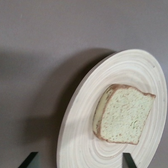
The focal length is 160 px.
> Which side of the fingers is the toast at (123, 115) on, and how far over? (in centimeters)
7.0 centimeters right, approximately.
> Tell me the distance from the viewpoint to the toast at (123, 115). (in centimeters)
Its depth is about 29.9 centimeters.
